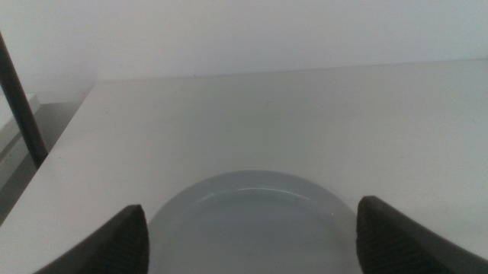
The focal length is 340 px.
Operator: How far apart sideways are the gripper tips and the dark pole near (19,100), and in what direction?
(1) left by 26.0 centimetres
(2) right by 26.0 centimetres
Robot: 1
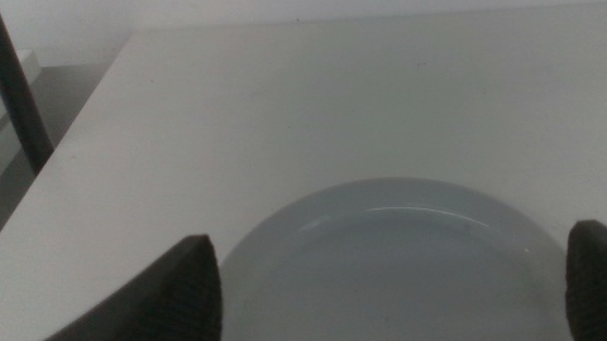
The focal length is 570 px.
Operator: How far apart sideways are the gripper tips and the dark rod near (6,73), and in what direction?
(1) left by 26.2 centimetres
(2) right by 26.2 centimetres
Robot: 1
